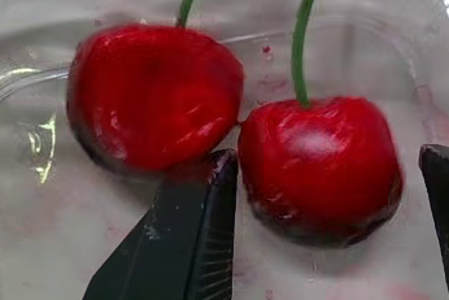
### Measure the width of the cherry at (156,92) from the image. No need to be exact.
3 cm.

### What's the range from the camera to the cherry at (156,92)?
[1] 20 cm [2] 10 cm
[2]

